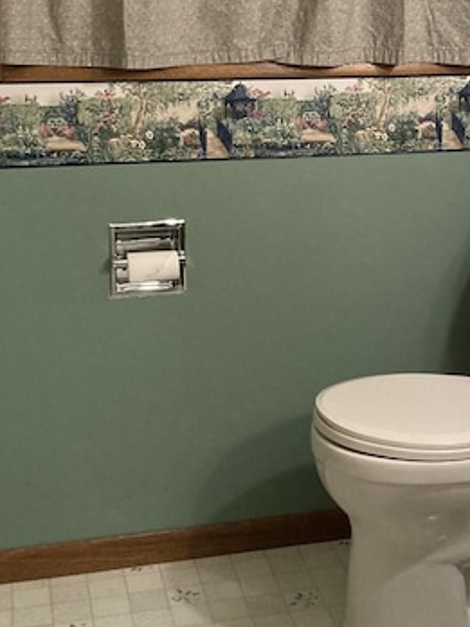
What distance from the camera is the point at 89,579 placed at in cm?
299

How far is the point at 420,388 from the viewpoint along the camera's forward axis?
2647mm

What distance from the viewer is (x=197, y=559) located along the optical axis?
9.98ft

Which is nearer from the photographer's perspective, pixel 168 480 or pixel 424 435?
pixel 424 435

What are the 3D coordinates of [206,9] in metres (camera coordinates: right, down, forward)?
(-0.07, -0.66, 2.71)

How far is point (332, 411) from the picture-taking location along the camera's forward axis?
2.53 meters

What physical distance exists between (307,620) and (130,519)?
0.49 metres

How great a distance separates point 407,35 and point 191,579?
132cm

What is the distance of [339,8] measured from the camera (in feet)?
8.93

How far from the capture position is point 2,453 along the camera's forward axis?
9.54ft

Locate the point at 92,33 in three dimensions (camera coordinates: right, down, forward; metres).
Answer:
(-0.31, -0.60, 2.68)

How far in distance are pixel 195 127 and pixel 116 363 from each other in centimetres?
56

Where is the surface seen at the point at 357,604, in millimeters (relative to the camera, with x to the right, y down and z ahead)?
(252, 585, 2635)

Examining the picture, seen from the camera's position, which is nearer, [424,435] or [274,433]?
[424,435]

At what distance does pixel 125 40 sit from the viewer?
266cm

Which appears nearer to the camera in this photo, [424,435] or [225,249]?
[424,435]

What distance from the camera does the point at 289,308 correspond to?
9.66 feet

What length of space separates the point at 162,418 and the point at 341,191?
0.66m

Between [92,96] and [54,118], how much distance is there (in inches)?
3.7

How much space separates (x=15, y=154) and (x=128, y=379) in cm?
57

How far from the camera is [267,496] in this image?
3048mm
